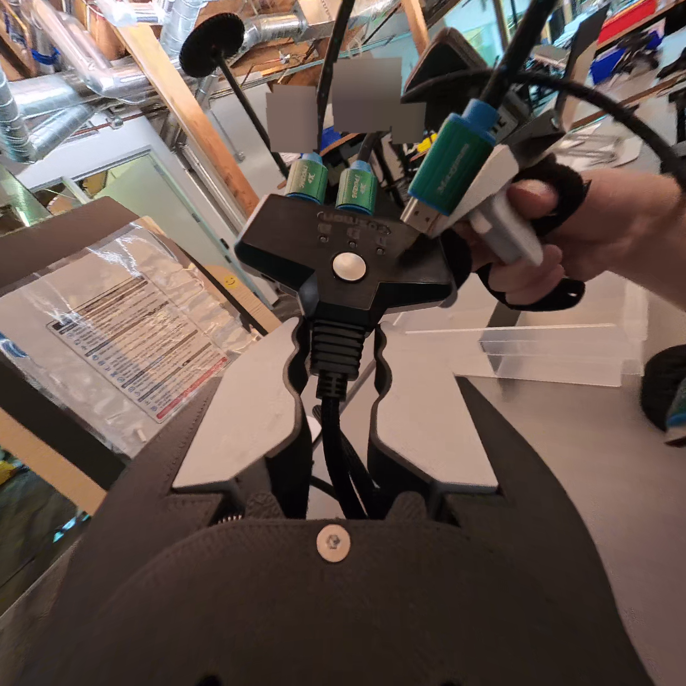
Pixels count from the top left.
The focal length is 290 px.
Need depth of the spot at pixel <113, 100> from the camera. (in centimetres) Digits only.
283.5
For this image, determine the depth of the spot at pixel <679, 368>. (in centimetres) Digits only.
29.6
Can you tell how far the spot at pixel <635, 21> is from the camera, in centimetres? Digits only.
237.1
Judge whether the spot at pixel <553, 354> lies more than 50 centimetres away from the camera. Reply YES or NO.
NO
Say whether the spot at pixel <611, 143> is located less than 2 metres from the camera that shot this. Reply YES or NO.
YES
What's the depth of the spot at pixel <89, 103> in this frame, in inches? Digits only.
104.5
